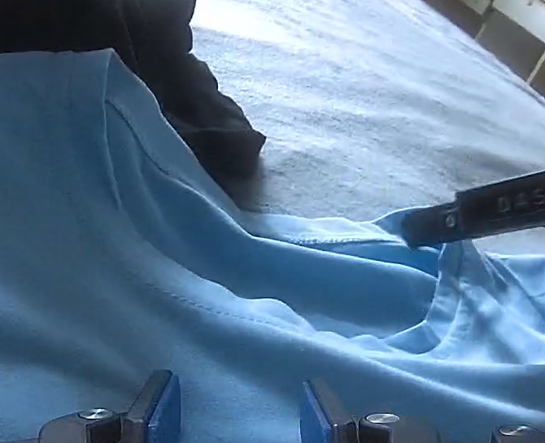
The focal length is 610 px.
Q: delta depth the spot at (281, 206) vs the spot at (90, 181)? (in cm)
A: 10.7cm.
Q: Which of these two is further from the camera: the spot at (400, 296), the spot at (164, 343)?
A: The spot at (400, 296).
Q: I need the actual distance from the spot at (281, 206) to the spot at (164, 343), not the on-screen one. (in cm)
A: 13.5cm.
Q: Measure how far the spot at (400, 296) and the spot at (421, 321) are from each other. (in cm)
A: 1.3cm.
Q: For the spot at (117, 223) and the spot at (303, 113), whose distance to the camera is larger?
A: The spot at (303, 113).
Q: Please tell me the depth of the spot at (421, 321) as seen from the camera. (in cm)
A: 22.9cm.
